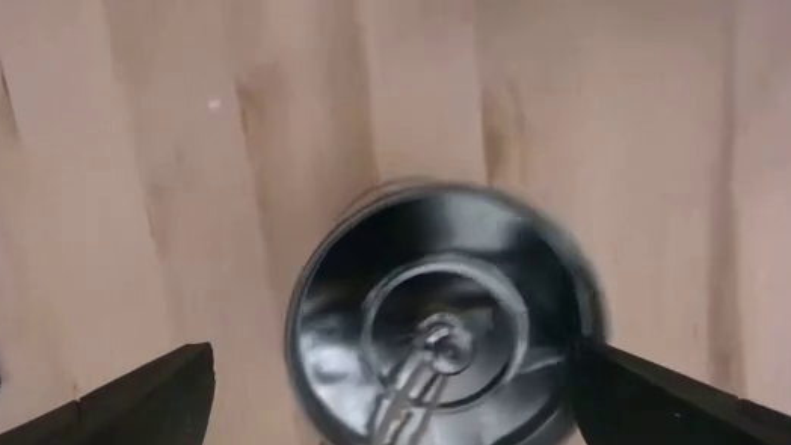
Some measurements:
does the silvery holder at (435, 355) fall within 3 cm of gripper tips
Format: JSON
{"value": true}
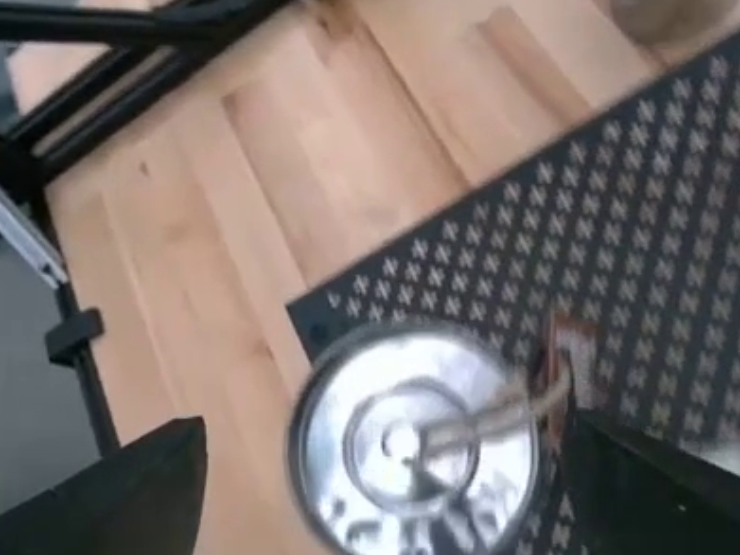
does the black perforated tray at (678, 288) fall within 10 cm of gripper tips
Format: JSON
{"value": false}
